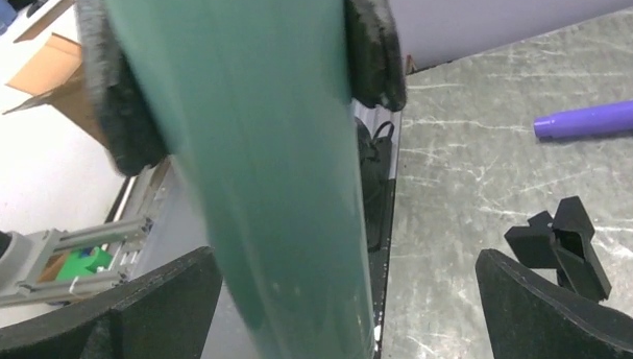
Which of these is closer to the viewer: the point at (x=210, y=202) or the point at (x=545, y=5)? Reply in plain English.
The closer one is the point at (x=210, y=202).
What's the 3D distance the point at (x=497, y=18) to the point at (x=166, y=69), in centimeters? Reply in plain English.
Around 76.2 centimetres.
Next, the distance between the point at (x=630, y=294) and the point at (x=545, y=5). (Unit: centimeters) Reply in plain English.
47.9 centimetres
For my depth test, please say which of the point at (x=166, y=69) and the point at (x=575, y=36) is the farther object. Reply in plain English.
The point at (x=575, y=36) sits farther back.
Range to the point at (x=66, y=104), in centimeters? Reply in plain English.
It's about 101.2 centimetres away.
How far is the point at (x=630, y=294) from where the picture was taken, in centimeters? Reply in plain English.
The camera is 39.7 centimetres from the point at (x=630, y=294).
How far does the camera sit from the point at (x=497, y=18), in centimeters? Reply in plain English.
Roughly 71.4 centimetres.
